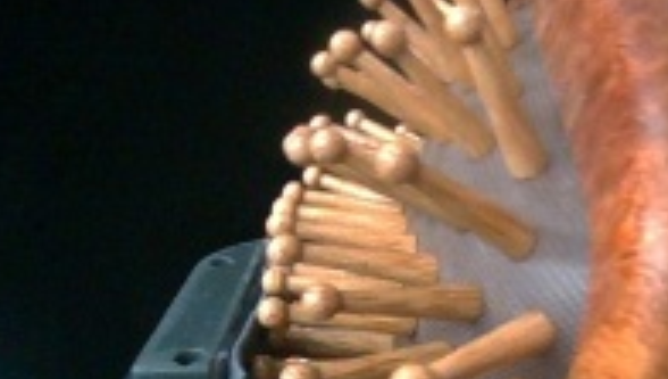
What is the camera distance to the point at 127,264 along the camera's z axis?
111.3cm

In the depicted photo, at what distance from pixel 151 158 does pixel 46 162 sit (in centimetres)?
14.5

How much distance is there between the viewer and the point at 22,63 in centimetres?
100.9

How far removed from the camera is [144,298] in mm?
1131

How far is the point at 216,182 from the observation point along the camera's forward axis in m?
1.16

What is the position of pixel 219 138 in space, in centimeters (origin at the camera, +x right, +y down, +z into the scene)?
(-17.2, -7.5, 114.9)

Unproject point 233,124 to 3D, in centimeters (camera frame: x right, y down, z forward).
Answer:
(-15.3, -9.7, 115.8)

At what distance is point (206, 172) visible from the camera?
3.763 feet

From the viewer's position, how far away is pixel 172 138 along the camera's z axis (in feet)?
3.67

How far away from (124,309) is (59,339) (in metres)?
0.10

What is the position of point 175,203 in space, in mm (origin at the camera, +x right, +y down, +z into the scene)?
(-238, 23, 1132)

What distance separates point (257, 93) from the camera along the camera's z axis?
1.17m

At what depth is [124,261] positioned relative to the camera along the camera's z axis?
110.8 centimetres

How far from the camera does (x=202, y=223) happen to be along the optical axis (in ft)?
3.79
